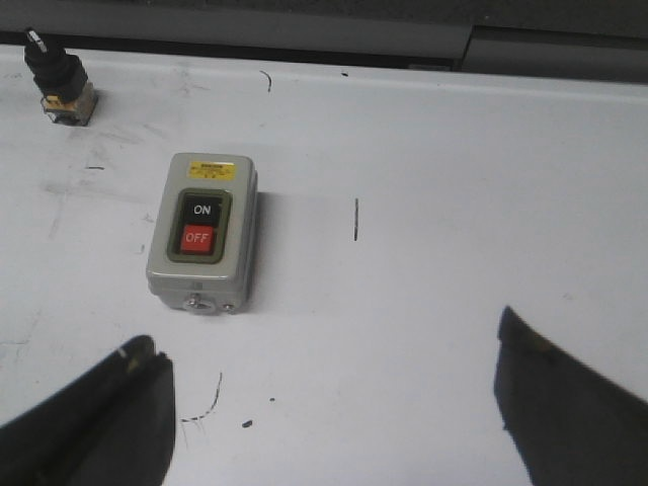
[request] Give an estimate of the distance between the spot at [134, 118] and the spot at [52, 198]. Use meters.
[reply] 0.094 m
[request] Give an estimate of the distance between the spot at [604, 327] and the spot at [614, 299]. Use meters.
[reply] 0.024 m
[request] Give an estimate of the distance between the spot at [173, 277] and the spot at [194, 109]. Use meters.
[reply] 0.188 m
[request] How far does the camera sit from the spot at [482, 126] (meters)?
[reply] 0.433 m
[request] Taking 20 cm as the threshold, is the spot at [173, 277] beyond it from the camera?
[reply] Yes
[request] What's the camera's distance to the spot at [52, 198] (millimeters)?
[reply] 377 mm
